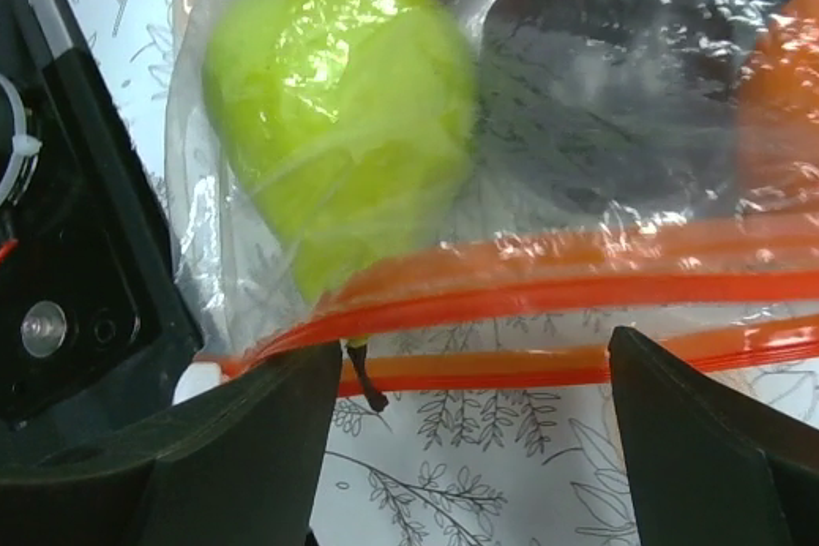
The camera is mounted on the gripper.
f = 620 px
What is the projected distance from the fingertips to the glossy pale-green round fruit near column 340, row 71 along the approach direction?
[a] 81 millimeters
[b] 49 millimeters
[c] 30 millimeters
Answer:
b
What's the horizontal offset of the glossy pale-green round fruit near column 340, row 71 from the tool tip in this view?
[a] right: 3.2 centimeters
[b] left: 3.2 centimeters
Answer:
b
